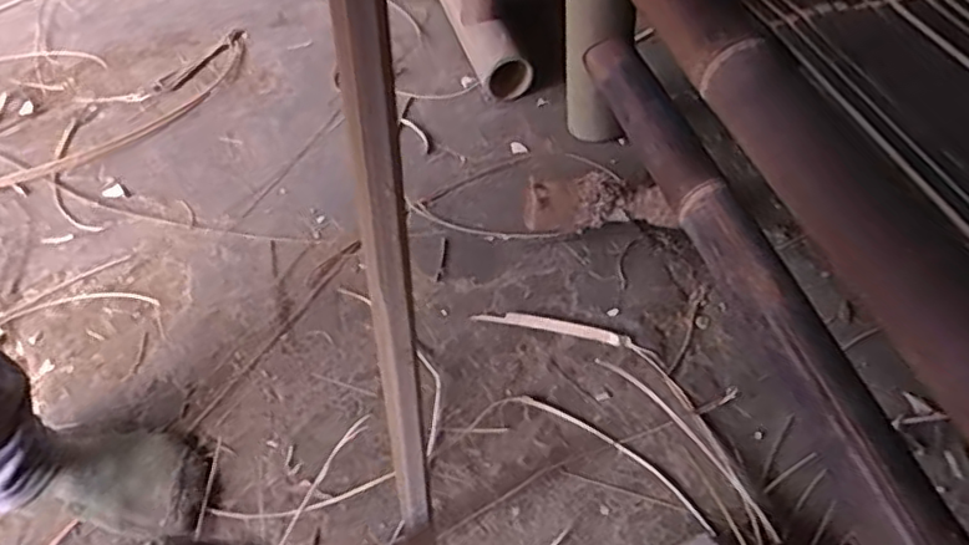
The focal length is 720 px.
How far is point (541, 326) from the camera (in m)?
0.83
